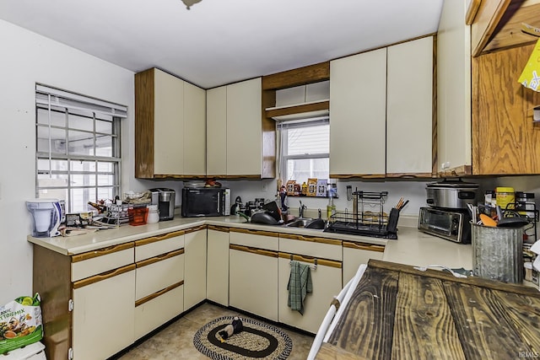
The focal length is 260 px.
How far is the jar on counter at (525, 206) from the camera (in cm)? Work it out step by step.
Opposite edges: (528, 192), (528, 217)
Real size ≈ 12.3 cm
Size in pixels = 217 - 192 = 25 px
Depth = focal length · real size / size in pixels = 260 · 12.3 / 25 = 127.9 cm
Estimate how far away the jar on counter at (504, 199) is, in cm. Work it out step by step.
Opposite edges: (504, 186), (504, 209)
Real size ≈ 11.7 cm
Size in pixels = 209 - 186 = 23 px
Depth = focal length · real size / size in pixels = 260 · 11.7 / 23 = 132.3 cm
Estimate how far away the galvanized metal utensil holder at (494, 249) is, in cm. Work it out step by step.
Opposite edges: (497, 227), (497, 280)
Real size ≈ 20.6 cm
Size in pixels = 280 - 227 = 53 px
Depth = focal length · real size / size in pixels = 260 · 20.6 / 53 = 101.1 cm
